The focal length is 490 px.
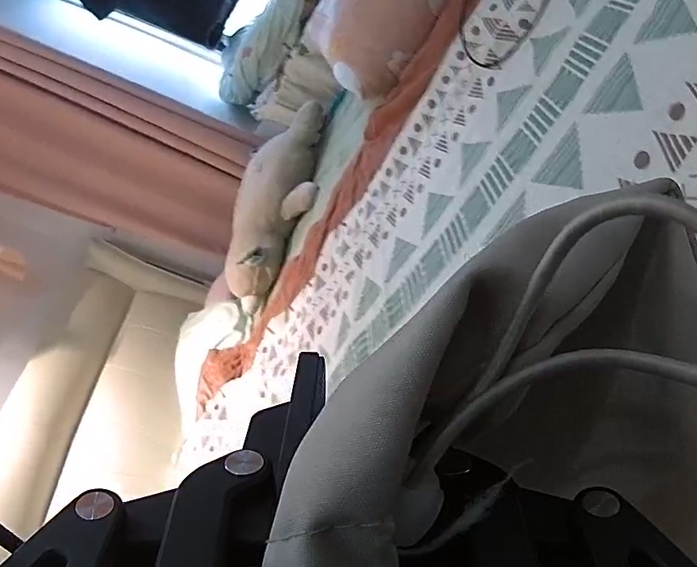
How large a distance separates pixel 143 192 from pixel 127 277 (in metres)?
0.36

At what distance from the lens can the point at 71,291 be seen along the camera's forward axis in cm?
175.6

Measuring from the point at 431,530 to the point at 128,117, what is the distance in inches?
70.28

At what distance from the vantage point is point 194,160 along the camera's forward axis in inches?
65.50

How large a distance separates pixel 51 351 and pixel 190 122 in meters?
0.93

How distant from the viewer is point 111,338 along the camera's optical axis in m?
1.63

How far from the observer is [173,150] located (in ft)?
5.38

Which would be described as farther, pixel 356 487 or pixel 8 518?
pixel 8 518

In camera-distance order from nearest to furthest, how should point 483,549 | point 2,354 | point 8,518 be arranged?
point 483,549 < point 8,518 < point 2,354

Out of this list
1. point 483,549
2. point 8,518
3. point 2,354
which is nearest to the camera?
point 483,549

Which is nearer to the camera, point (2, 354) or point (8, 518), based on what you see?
point (8, 518)

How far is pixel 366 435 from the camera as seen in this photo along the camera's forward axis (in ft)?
0.25

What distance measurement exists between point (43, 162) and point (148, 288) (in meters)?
0.67

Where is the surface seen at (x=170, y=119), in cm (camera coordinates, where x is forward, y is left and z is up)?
(156.4, 60.9, 54.9)

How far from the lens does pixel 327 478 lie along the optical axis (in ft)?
0.23

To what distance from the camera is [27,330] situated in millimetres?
1534

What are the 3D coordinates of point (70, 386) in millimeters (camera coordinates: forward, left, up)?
(1398, 880, -345)

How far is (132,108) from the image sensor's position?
154.1cm

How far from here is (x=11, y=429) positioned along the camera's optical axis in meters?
1.23

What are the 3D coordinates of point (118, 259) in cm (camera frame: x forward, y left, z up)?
(185.9, 92.0, 8.4)

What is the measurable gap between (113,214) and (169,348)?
58.8 centimetres

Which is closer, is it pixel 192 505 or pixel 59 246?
pixel 192 505

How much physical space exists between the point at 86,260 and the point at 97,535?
2.10 m
